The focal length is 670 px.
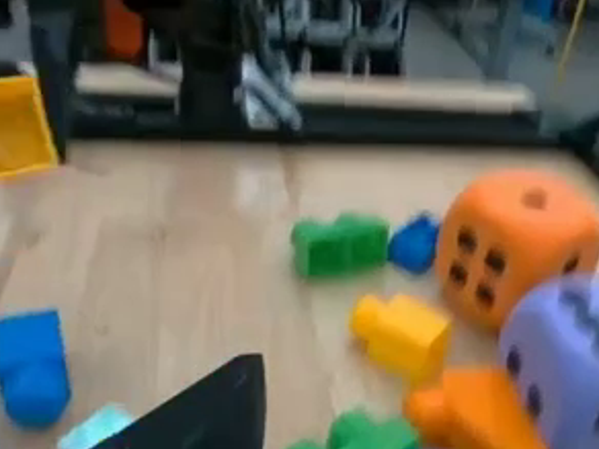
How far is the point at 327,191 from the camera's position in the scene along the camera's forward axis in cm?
56.3

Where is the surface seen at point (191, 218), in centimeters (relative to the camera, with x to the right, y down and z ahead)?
(-7.9, -0.4, 51.1)

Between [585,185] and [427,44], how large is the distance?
10.591ft

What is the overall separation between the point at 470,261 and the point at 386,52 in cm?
195.6

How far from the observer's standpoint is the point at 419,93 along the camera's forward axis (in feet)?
2.443

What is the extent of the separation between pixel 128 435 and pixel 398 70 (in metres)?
2.315

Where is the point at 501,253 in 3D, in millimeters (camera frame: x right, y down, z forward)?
(122, 17, 389)

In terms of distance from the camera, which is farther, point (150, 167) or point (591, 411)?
point (150, 167)

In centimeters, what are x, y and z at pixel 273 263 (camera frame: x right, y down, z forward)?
(-1.7, 2.8, 46.8)

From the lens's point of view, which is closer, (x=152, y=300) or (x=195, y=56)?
(x=152, y=300)

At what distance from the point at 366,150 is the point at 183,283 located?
259mm

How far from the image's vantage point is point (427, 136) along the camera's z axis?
64.2 cm

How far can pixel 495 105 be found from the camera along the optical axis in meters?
0.720

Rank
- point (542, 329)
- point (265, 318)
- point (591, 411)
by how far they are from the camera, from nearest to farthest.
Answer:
point (591, 411), point (542, 329), point (265, 318)

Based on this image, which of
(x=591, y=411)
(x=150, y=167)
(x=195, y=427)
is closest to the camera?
(x=195, y=427)

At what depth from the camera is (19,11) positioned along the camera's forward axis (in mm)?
309

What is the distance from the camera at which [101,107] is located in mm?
620

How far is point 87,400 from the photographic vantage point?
0.354m

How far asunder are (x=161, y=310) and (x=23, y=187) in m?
0.187

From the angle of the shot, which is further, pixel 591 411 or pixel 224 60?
pixel 224 60

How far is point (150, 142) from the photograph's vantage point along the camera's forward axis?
61.3 cm

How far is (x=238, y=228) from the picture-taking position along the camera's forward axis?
0.504 m

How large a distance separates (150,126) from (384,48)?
69.42 inches
